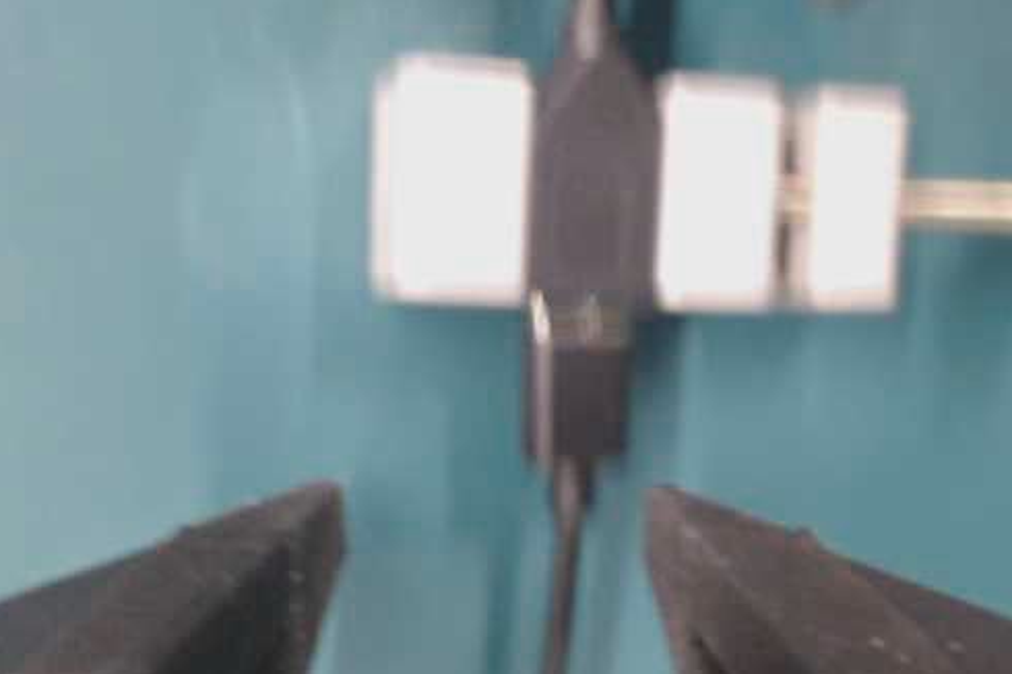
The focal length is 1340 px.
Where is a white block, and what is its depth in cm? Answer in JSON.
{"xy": [719, 120], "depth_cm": 15.3}
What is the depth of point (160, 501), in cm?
17.2
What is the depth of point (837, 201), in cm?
16.2
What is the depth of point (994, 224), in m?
0.175
